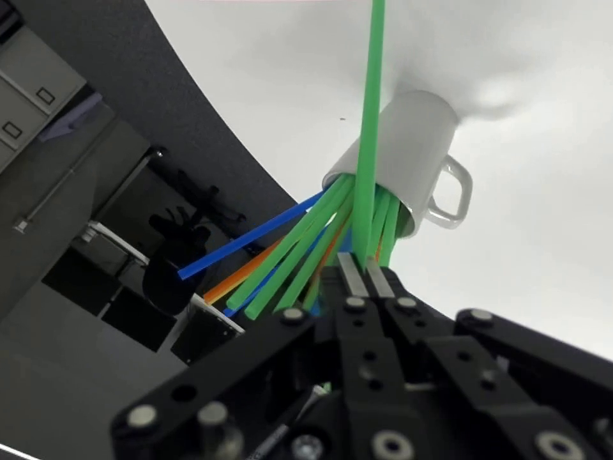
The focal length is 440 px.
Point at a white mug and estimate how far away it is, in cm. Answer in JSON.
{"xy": [419, 120], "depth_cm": 35.6}
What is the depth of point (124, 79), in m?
2.57
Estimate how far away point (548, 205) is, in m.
0.40
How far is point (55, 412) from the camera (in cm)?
327.1
